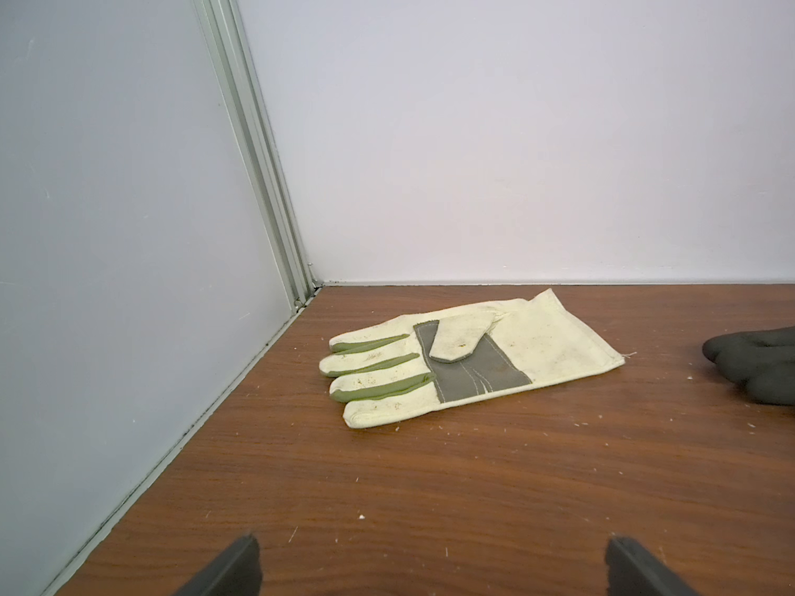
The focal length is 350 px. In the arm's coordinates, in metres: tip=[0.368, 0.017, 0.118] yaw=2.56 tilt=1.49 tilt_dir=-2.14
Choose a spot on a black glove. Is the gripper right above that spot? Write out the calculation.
Black glove: at (790, 373)
Where the gripper would land: below the picture
Offset right in the picture: about 0.256 m
Offset up in the picture: about 0.154 m
Picture right, in the arm's axes = (cos(yaw), sin(yaw)) = (cos(2.56), sin(2.56)) = (-0.836, 0.549)
Picture up, in the arm's axes = (-sin(yaw), cos(yaw)) = (-0.549, -0.836)
Move = offset right * picture right + offset up * picture up = 0.256 * (-0.836, 0.549) + 0.154 * (-0.549, -0.836) = (-0.299, 0.012) m
Target = tip + move = (0.368, 0.017) + (-0.299, 0.012) = (0.069, 0.029) m
Length of the move = sqrt((-0.299)^2 + 0.012^2) = 0.299 m
Lined up (within 0.02 m)? 0.299 >= 0.02, so no
